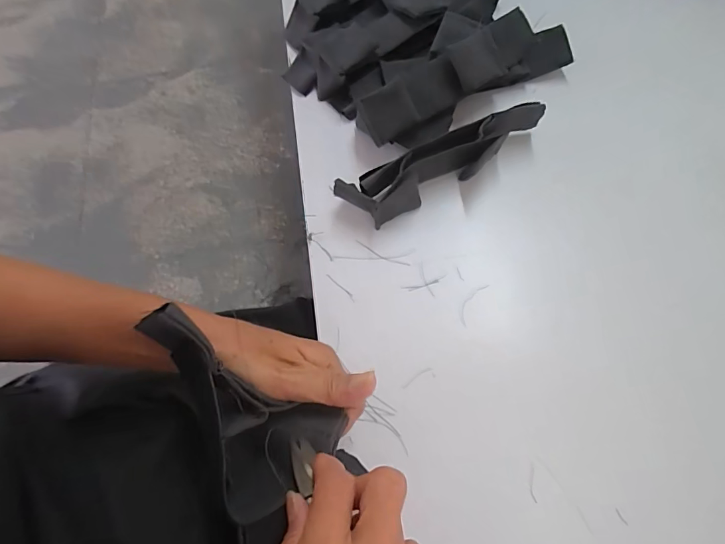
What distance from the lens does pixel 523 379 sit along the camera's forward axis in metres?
0.347

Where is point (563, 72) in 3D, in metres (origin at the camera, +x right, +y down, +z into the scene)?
(0.211, -0.208, 0.426)

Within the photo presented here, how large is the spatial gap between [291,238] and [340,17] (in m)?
0.862

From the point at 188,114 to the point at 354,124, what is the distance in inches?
54.68

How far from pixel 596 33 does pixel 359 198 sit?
325 millimetres

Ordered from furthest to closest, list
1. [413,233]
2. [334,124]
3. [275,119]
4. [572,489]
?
[275,119] → [334,124] → [413,233] → [572,489]

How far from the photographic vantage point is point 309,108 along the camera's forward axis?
0.471 meters

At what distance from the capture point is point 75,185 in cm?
159.7

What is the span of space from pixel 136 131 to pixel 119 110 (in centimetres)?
20.1

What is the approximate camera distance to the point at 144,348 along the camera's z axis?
27.0 centimetres

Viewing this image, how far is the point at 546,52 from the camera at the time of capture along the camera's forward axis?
16.53 inches

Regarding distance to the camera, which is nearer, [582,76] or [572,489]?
[572,489]

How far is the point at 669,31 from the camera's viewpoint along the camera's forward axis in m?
0.426

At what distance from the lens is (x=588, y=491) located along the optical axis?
0.313 m

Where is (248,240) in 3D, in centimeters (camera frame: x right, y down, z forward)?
(-34.1, -9.6, 133.9)

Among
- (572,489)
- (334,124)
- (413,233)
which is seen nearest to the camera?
(572,489)

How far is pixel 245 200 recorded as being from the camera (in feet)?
4.575

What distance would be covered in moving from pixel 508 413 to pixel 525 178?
0.738 feet

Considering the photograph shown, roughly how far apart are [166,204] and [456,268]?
1.310 meters

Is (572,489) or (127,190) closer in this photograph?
(572,489)

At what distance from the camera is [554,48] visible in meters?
0.418

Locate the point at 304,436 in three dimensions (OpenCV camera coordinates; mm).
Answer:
(-32, 93, 245)
